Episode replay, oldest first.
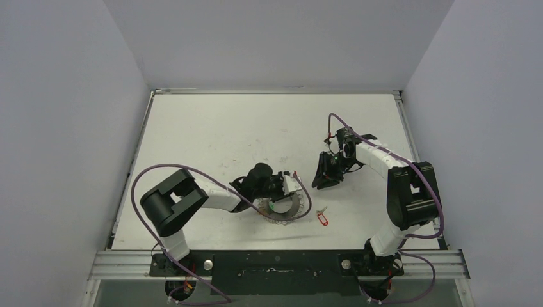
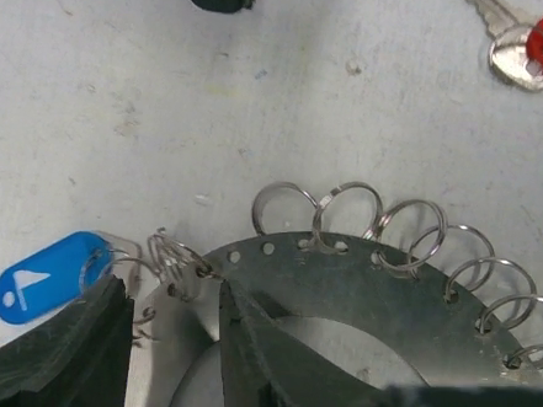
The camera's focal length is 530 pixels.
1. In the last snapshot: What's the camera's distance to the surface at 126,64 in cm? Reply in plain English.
Its depth is about 19.8 cm.
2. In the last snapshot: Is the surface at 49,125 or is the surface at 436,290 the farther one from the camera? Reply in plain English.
I'd go with the surface at 49,125.
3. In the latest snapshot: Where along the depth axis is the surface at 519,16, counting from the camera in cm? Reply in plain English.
Looks like 18.2 cm.
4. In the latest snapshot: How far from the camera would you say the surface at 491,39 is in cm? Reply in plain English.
It's roughly 18.3 cm from the lens.
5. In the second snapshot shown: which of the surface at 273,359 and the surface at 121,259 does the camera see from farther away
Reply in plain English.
The surface at 121,259.
